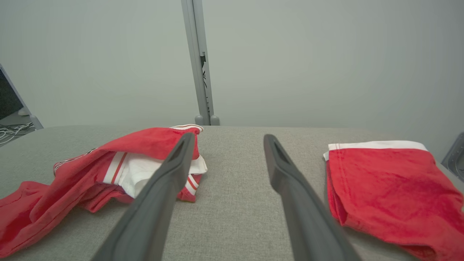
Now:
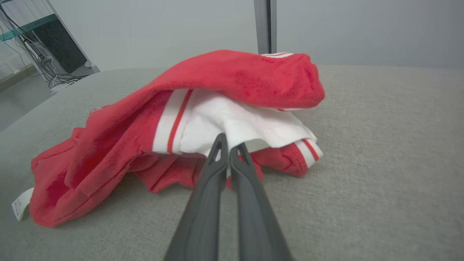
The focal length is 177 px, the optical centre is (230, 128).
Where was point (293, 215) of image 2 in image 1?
[197, 227]
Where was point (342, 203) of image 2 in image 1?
[225, 216]
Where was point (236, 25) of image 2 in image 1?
[181, 91]
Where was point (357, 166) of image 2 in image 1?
[237, 194]
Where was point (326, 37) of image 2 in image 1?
[247, 103]
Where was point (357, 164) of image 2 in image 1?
[238, 193]
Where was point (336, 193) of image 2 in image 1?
[223, 211]
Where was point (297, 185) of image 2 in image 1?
[202, 209]
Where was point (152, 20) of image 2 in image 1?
[106, 82]
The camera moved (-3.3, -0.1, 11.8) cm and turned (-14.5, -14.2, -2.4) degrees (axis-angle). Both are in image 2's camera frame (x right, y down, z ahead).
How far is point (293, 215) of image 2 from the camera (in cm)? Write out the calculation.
Match in image 1: (197, 227)
Lens distortion: small
With the camera's turn undone = (197, 227) rotated by (14.5, 14.2, 2.4) degrees = (240, 173)
Shift in x = 240 - 293 = -53 px
Pixels from centre = 240 - 230 = 10 px
Depth = (focal length · move right - pixels from centre · move ahead) / shift = (177 · (-3.3) - 10 · 11.8) / (-53) = (-584.1 - 118) / (-53) = -702.1 / (-53) = 13.2 cm
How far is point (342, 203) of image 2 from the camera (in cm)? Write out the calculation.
Match in image 1: (225, 216)
Lens distortion: small
With the camera's turn undone = (225, 216) rotated by (14.5, 14.2, 2.4) degrees = (266, 167)
Shift in x = 266 - 342 = -76 px
Pixels from centre = 266 - 230 = 36 px
Depth = (focal length · move right - pixels from centre · move ahead) / shift = (177 · (-3.3) - 36 · 11.8) / (-76) = (-584.1 - 424.8) / (-76) = -1008.9 / (-76) = 13.3 cm
